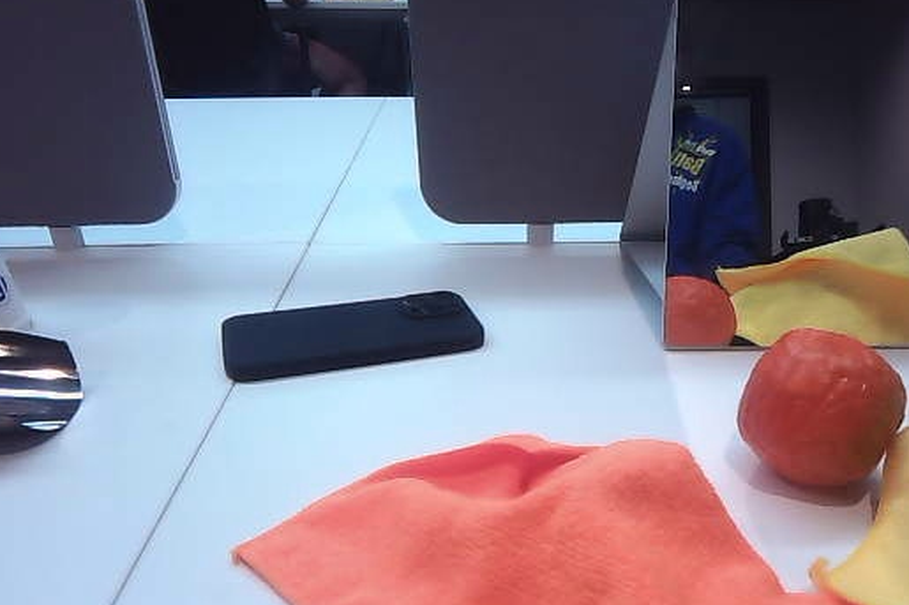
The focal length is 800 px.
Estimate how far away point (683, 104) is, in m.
0.481
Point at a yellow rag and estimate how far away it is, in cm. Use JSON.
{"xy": [863, 288], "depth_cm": 51.2}
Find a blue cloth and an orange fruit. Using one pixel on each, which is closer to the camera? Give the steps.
Blue cloth: pixel (713, 214), depth ≈ 49.9 cm
Orange fruit: pixel (823, 399), depth ≈ 34.8 cm
Depths: 34.8 < 49.9
Answer: orange fruit
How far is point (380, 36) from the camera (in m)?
3.429
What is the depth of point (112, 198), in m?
0.658
